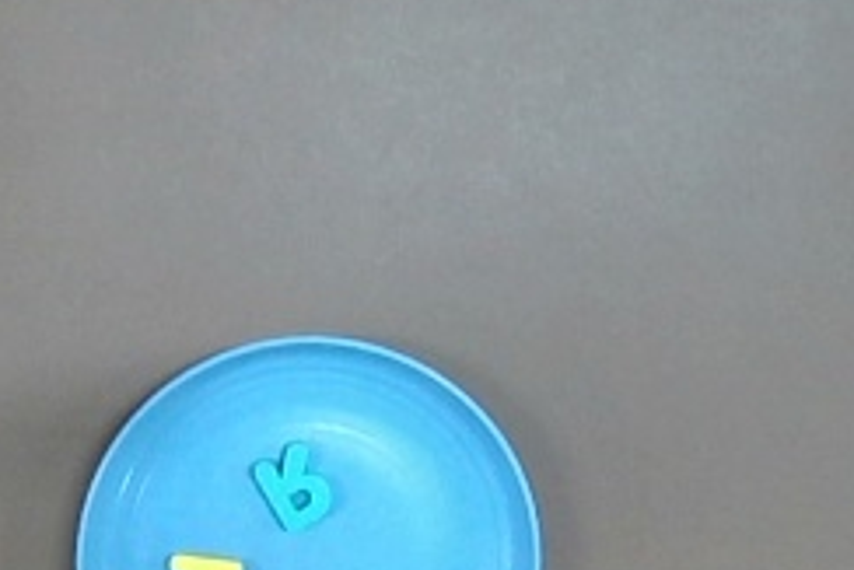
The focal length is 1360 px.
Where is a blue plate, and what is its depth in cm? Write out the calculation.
Location: (309, 522)
Edge pixels: (78, 563), (540, 563)
Span in pixels = 540 - 78 = 462 px
Actual span: about 19.6 cm
Depth = focal length * actual span / span in pixels = 1360 * 19.6 / 462 = 57.7 cm
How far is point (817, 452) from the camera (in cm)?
60.2
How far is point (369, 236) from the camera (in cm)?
57.5
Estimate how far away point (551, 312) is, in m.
0.585
